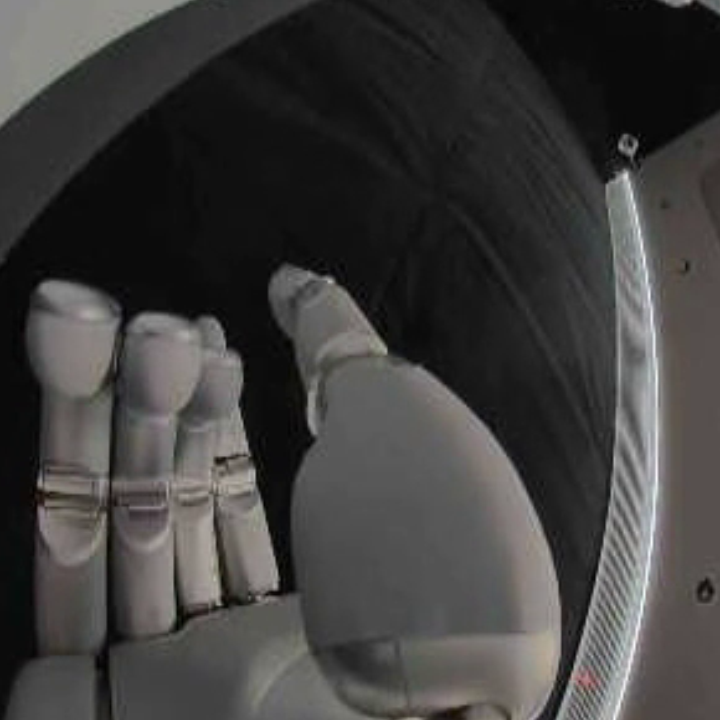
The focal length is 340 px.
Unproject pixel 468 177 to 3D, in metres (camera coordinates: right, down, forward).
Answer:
(0.420, -0.544, 1.198)

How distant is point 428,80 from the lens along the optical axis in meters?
1.240

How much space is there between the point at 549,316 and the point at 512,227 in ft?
1.057

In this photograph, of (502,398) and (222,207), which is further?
(502,398)

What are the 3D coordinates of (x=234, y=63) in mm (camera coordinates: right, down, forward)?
(-282, -628, 713)

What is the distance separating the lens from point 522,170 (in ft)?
5.019

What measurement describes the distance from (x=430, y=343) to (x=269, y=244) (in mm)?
456

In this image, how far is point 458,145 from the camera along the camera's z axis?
1.222 metres

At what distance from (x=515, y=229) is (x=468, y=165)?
285mm

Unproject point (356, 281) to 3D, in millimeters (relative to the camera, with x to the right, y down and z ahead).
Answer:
(-6, -146, 784)

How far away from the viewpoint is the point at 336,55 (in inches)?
37.52

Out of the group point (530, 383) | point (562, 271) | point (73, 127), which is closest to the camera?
point (73, 127)

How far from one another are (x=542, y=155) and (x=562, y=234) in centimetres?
46.3

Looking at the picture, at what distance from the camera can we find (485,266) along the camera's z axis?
3.657 feet

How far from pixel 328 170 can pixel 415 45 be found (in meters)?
0.936

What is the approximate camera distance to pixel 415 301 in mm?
888

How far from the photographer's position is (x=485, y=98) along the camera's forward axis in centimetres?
152.7

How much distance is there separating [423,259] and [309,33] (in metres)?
0.692

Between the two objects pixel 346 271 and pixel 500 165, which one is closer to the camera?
pixel 346 271

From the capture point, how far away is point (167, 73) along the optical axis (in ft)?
0.641

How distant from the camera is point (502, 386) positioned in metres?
1.030

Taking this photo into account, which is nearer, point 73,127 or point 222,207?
point 73,127

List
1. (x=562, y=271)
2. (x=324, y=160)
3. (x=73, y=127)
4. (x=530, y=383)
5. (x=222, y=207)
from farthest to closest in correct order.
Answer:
(x=562, y=271), (x=530, y=383), (x=324, y=160), (x=222, y=207), (x=73, y=127)
